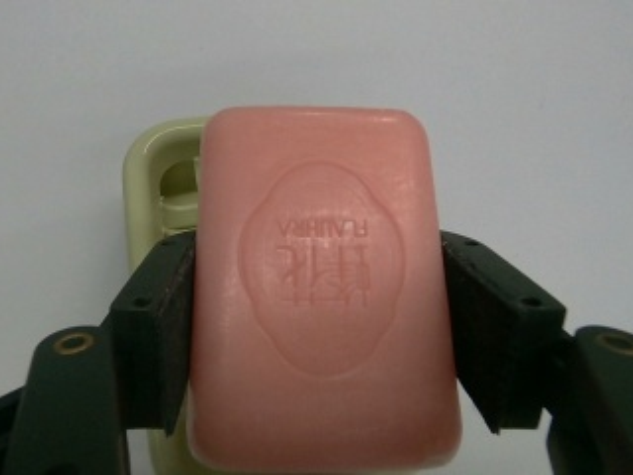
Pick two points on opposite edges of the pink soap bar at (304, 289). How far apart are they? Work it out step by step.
Real span ≈ 4.3 cm
Endpoints: (196, 289), (444, 289)
Span in the image = 444 - 196 = 248 px
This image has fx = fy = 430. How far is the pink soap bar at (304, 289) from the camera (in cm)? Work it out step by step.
Distance from the camera = focal length × real span / span in the image = 430 × 4.3 / 248 = 7.5 cm
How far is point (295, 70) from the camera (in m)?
0.204
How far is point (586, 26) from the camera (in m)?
0.235
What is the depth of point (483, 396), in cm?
7.2
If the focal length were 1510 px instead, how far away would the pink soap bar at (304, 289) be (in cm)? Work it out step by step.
Distance from the camera = focal length × real span / span in the image = 1510 × 4.3 / 248 = 26.2 cm
